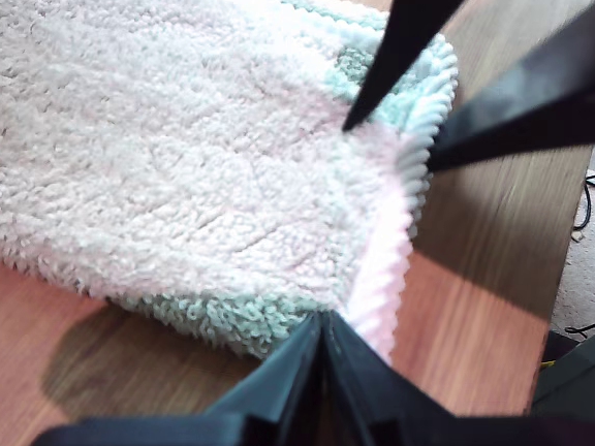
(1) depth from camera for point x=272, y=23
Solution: 18.9 centimeters.
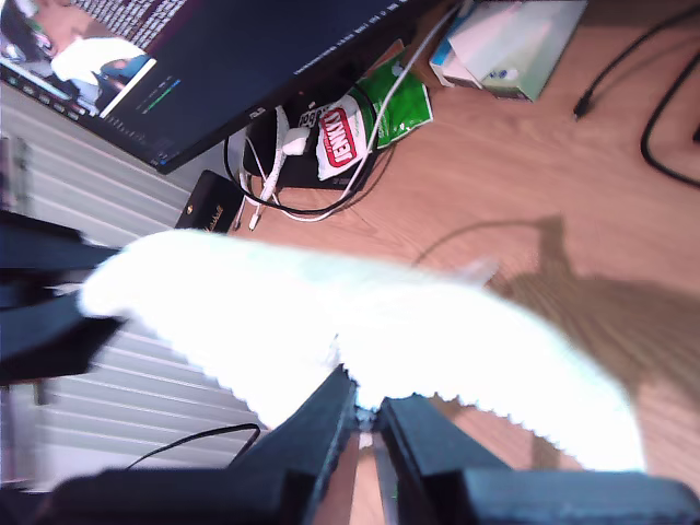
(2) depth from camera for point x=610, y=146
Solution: 40.6 centimeters.
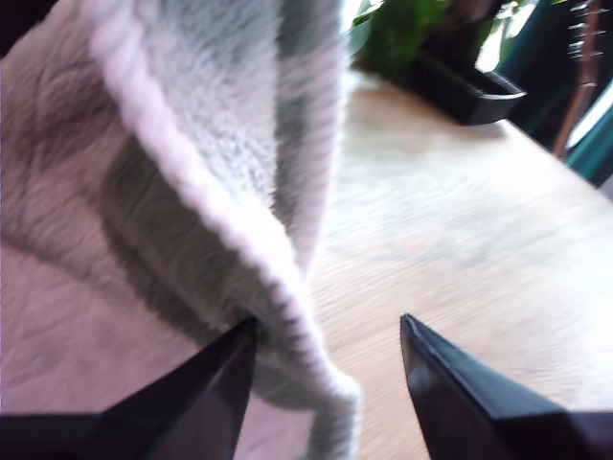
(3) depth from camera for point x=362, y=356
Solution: 21.4 centimeters.
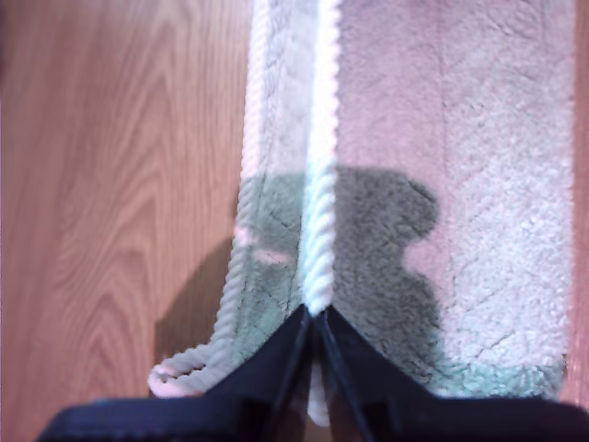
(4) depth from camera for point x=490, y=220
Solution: 17.7 centimeters.
